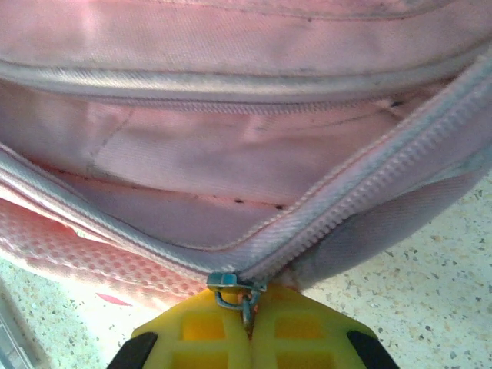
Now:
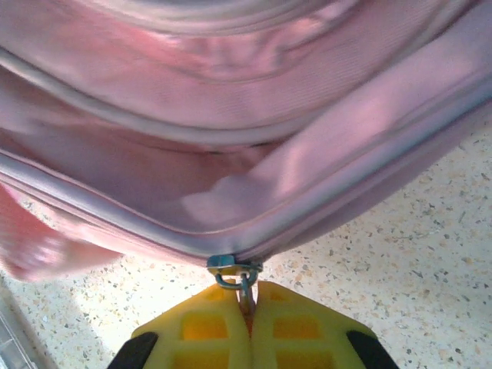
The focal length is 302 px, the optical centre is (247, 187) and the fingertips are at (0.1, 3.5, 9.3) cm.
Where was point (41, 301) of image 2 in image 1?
[30, 289]
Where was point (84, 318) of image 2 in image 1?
[71, 304]
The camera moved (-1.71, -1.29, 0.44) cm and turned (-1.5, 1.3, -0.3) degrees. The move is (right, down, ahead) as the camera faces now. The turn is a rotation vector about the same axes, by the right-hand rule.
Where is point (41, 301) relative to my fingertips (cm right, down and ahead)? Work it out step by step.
Same point in image 1: (30, 289)
Lens distortion: small
Without the rotation = (30, 289) rotated by (1.5, -1.3, 0.3) degrees = (21, 281)
Disparity in x = 21 − 41 = -20 px
Pixels from centre = 21 − 247 = -226 px
Depth = (focal length × move right − pixels from centre × move ahead) ÷ disparity = (302 × (-1.71) − (-226) × 0.44) ÷ (-20) = (-516.42 − (-99.44)) ÷ (-20) = -416.98 ÷ (-20) = 20.8 cm
Right of the camera ≈ -14.4 cm
Down from the camera ≈ 8.0 cm
Offset = (right, down, depth) − fingertips = (-14.4, 8.0, 20.8) − (0.1, 3.5, 9.3) = (-14.5, 4.5, 11.5) cm
Between the fingers? no
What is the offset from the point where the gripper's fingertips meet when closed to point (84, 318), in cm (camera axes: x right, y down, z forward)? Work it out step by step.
Same point in image 1: (71, 304)
Lens distortion: small
Without the rotation = (71, 304) rotated by (1.5, -1.3, 0.3) degrees = (63, 296)
Disparity in y = 296 − 318 = -22 px
Pixels from centre = 296 − 187 = 109 px
Depth = (focal length × move down − pixels from centre × move ahead) ÷ disparity = (302 × (-1.29) − 109 × 0.44) ÷ (-22) = (-389.58 − 47.96) ÷ (-22) = -437.54 ÷ (-22) = 19.9 cm
Right of the camera ≈ -10.8 cm
Down from the camera ≈ 8.8 cm
Offset = (right, down, depth) − fingertips = (-10.8, 8.8, 19.9) − (0.1, 3.5, 9.3) = (-10.9, 5.3, 10.6) cm
Between the fingers? no
